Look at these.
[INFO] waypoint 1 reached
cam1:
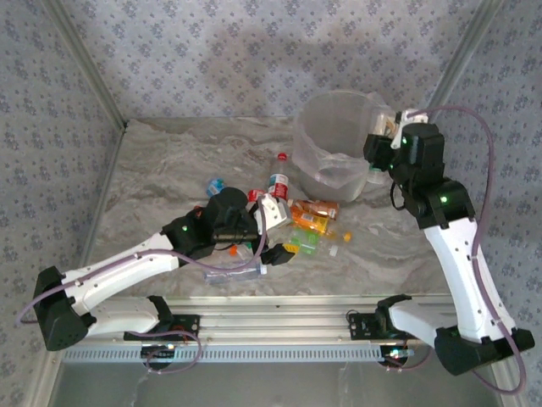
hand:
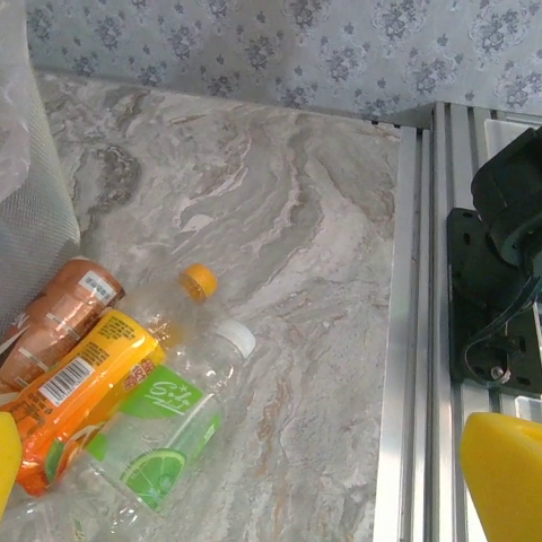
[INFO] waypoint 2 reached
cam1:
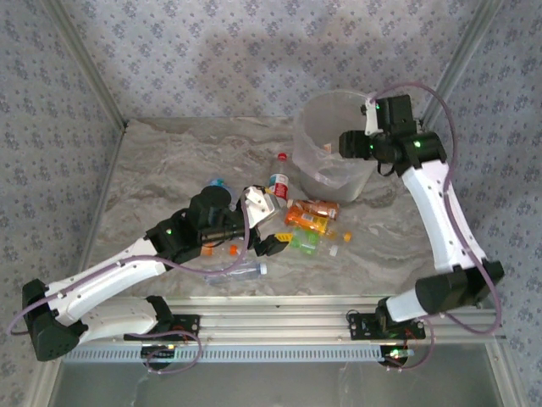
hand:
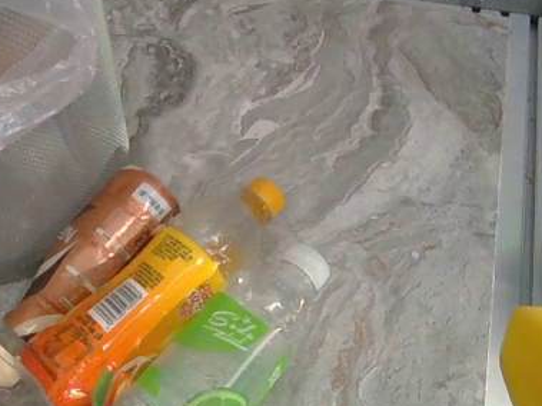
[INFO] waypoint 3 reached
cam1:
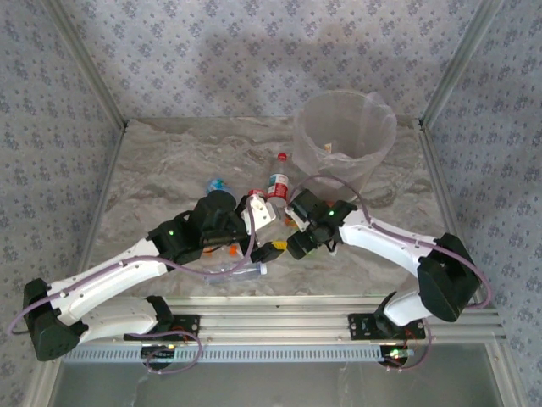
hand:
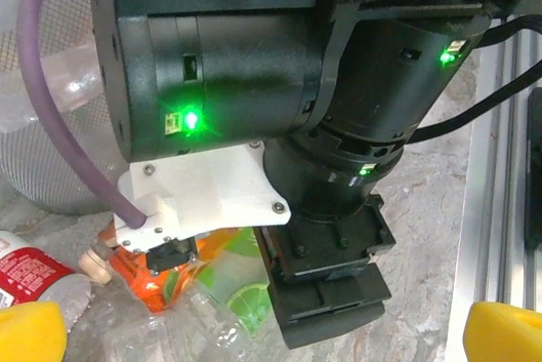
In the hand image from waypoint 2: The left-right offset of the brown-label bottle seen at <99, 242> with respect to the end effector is 0.08 m left.
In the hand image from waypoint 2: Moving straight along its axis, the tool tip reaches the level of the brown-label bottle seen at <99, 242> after 0.24 m.
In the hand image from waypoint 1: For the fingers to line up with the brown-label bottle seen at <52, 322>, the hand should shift 0.14 m left.
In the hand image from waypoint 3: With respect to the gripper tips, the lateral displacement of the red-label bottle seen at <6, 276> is 0.20 m left.
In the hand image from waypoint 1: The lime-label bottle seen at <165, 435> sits 0.20 m from the gripper's fingertips.
